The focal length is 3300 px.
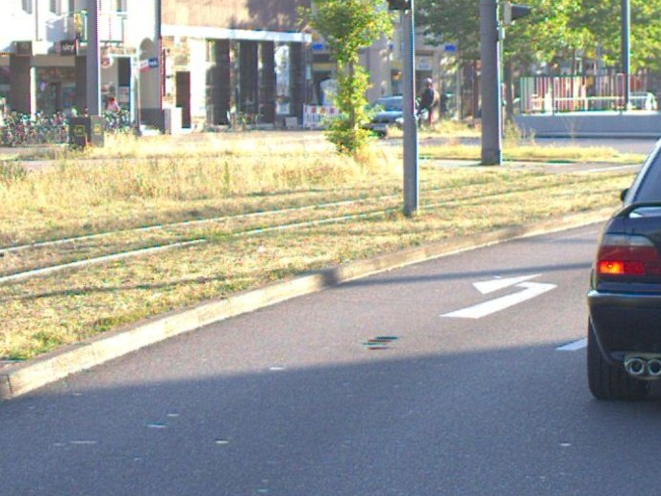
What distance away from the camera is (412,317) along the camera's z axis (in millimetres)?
22869

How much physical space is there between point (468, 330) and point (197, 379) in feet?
13.2

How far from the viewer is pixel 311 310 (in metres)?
23.3

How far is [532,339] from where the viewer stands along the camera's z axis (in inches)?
820

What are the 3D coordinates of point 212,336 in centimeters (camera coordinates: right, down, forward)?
(-75, 55, 2079)

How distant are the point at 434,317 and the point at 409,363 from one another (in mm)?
3821

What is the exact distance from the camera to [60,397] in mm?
16673

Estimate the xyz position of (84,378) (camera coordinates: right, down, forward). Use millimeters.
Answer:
(-1295, 681, 17333)

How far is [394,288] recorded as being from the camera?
25539mm

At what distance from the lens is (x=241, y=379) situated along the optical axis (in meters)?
17.9

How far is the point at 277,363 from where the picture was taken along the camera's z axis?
19002mm

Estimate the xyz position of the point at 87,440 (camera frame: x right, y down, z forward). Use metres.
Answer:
(-1.09, 0.86, 14.75)

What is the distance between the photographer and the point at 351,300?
2442 cm

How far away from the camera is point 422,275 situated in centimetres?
2729
